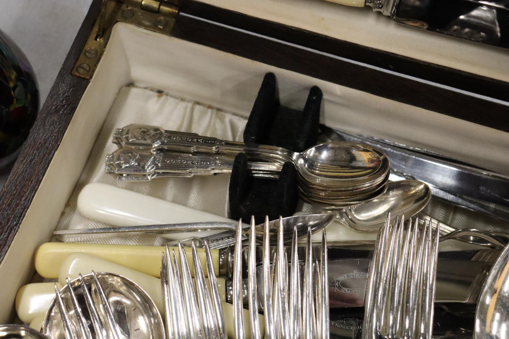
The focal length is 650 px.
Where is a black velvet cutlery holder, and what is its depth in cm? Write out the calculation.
Position in the image: (278, 135)
Edge pixels: (249, 221), (312, 87)
Span in the image = √((312 - 249)² + (221 - 87)²) = 148 px
Real span ≈ 7.0 cm
Distance = focal length · real span / span in the image = 650 · 7.0 / 148 = 30.7 cm
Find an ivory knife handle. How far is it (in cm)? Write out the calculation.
Position in the image: (84, 265)
Edge pixels: (17, 293), (223, 279)
Span in the image = √((223 - 17)² + (293 - 279)²) = 206 px
Real span ≈ 8.7 cm
Distance = focal length · real span / span in the image = 650 · 8.7 / 206 = 27.5 cm
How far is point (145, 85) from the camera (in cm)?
34.7
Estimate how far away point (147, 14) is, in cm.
31.9
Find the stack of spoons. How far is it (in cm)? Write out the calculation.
Position in the image: (218, 156)
Edge pixels: (110, 154), (387, 177)
Span in the image = √((387 - 110)² + (177 - 154)²) = 278 px
Real span ≈ 13.1 cm
Distance = focal length · real span / span in the image = 650 · 13.1 / 278 = 30.6 cm
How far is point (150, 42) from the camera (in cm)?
32.1
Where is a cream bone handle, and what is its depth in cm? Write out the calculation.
Position in the image: (171, 213)
Edge pixels: (79, 203), (372, 239)
Span in the image = √((372 - 79)² + (239 - 203)²) = 295 px
Real span ≈ 13.6 cm
Distance = focal length · real span / span in the image = 650 · 13.6 / 295 = 30.0 cm
